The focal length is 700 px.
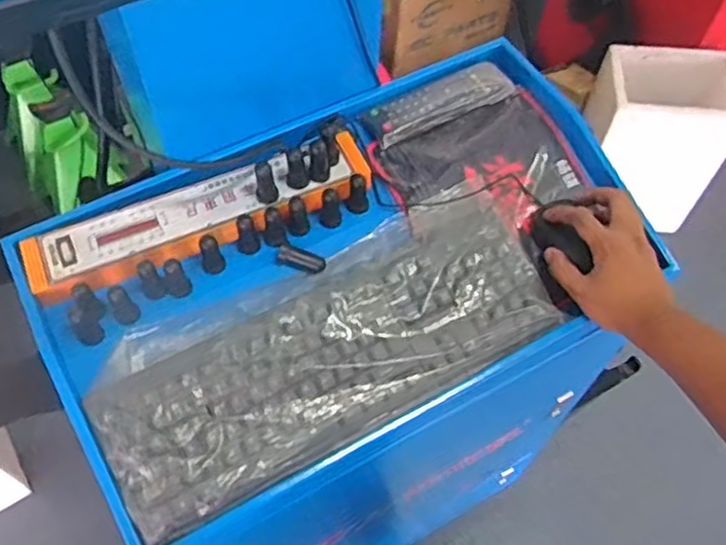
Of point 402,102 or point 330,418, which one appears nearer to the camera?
point 330,418

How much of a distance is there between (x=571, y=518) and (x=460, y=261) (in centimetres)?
100.0

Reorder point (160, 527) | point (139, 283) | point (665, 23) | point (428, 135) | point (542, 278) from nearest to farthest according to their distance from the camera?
point (160, 527) → point (139, 283) → point (542, 278) → point (428, 135) → point (665, 23)

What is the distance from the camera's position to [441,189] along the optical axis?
756 mm

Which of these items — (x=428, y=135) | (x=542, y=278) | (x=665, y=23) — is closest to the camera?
(x=542, y=278)

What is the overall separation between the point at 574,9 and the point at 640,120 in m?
0.407

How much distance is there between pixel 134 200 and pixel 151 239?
56 millimetres

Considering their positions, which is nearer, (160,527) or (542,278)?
(160,527)

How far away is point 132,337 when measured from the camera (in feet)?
2.140

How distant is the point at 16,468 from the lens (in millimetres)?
1489

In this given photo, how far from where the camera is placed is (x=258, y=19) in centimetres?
67.5

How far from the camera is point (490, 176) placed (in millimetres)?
762

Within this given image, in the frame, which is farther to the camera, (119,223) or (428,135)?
(428,135)

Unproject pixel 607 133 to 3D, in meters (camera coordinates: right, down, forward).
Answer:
(0.606, -0.343, 1.732)

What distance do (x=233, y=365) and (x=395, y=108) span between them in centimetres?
34.1

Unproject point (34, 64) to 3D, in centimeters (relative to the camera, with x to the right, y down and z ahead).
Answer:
(-82.0, -51.8, 174.7)

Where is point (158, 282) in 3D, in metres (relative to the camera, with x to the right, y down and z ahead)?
(-0.196, 0.010, 0.671)

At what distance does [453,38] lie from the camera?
2.100 metres

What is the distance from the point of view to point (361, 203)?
73.4cm

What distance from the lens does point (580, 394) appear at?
3.800 ft

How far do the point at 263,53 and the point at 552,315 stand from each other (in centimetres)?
38.7

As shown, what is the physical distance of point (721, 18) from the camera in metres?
1.681

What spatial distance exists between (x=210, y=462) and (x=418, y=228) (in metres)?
0.305
